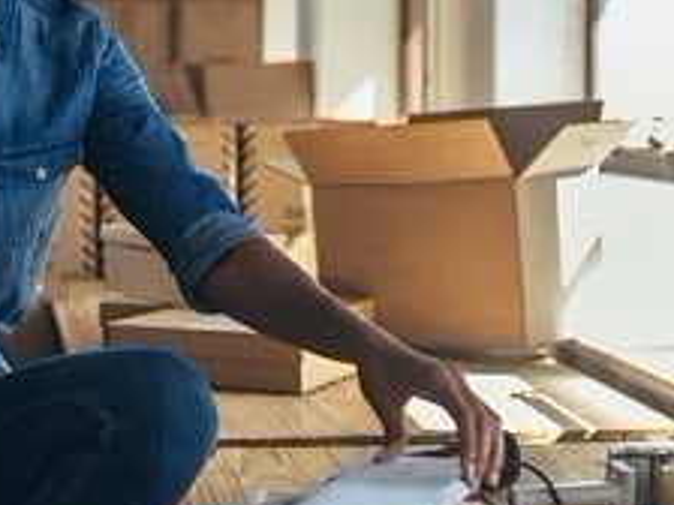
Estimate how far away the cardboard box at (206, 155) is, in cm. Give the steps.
Edge pixels: (193, 118), (233, 196)
Physical size: about 17.1 cm
Apparent size = sqrt((233 - 193)^2 + (196 - 118)^2) = 88 px
Focal length: about 1800 px
Distance = focal length * physical size / apparent size = 1800 * 17.1 / 88 = 349.8 cm
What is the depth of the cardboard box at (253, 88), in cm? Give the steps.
Edge pixels: (197, 94), (315, 90)
Physical size: about 26.6 cm
Apparent size = sqrt((315 - 197)^2 + (94 - 90)^2) = 118 px
Distance = focal length * physical size / apparent size = 1800 * 26.6 / 118 = 405.8 cm
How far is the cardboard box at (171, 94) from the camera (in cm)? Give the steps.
Edge pixels: (165, 64), (182, 118)
Physical size: about 12.8 cm
Apparent size = sqrt((182 - 165)^2 + (118 - 64)^2) = 57 px
Distance = focal length * physical size / apparent size = 1800 * 12.8 / 57 = 404.2 cm
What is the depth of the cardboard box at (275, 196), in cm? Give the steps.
Edge pixels: (278, 154), (278, 237)
Physical size: about 16.0 cm
Apparent size = 237 - 154 = 83 px
Distance = focal length * physical size / apparent size = 1800 * 16.0 / 83 = 347.0 cm
